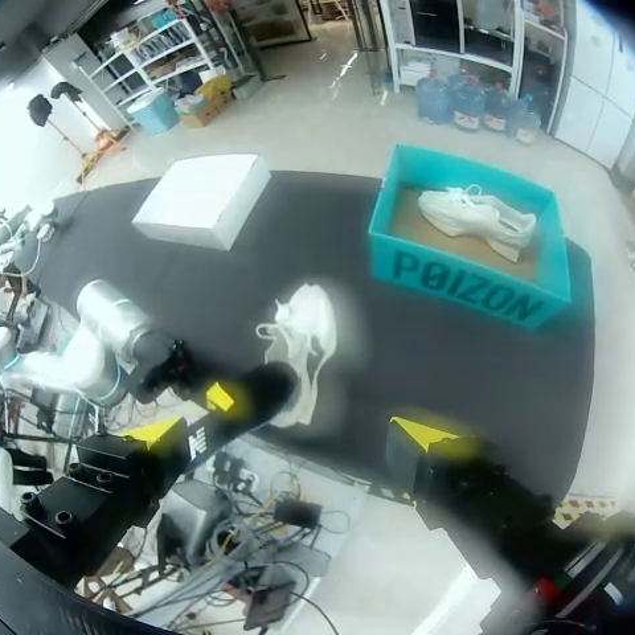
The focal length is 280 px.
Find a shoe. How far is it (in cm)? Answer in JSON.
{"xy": [302, 334], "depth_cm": 51.6}
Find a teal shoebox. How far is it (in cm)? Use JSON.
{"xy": [461, 270], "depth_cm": 41.4}
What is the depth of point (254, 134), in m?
2.153
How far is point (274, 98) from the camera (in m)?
2.362
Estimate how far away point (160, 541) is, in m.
0.769
